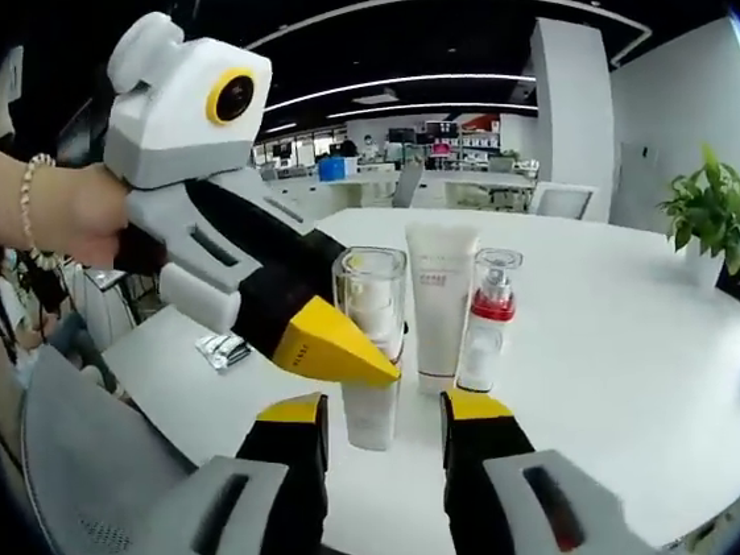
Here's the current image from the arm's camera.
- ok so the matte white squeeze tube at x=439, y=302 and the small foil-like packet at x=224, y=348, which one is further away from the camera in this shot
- The small foil-like packet is further.
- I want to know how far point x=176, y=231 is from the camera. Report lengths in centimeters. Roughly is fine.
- Estimated at 8cm.
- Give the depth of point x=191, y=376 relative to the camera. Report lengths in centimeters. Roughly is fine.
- The camera is 33cm from point x=191, y=376.
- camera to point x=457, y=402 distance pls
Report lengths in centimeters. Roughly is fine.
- Somewhere near 9cm.
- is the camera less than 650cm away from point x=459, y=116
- Yes.
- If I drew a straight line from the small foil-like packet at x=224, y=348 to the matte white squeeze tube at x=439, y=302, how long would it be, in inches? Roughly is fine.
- Around 13in, point to point.
